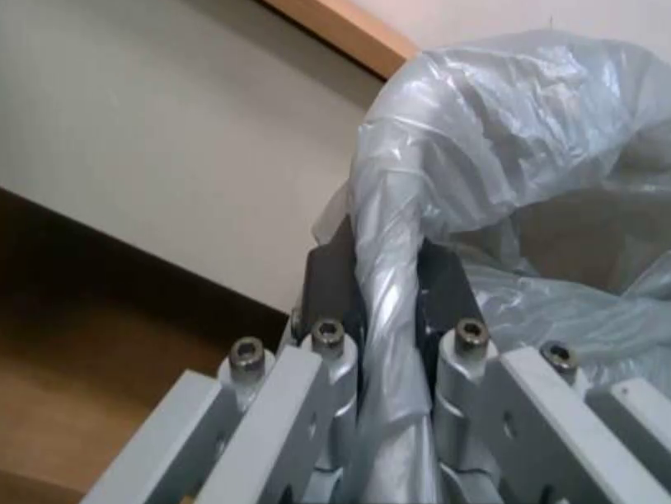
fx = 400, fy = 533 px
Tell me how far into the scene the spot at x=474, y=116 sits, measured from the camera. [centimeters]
It's 13.4 cm away.
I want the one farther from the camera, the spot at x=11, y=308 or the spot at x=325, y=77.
the spot at x=11, y=308
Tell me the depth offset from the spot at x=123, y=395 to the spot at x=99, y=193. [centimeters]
Looks like -19.2 cm.
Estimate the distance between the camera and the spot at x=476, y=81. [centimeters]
I'd estimate 13.2 cm.
